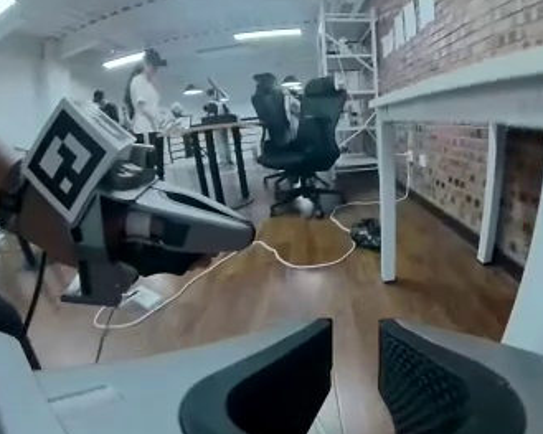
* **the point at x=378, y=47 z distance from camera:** 2187mm
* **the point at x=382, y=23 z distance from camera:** 1951mm
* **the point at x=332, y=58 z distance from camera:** 2370mm
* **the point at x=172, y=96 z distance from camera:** 5093mm
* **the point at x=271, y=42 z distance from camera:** 4458mm
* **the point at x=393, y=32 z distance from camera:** 1705mm
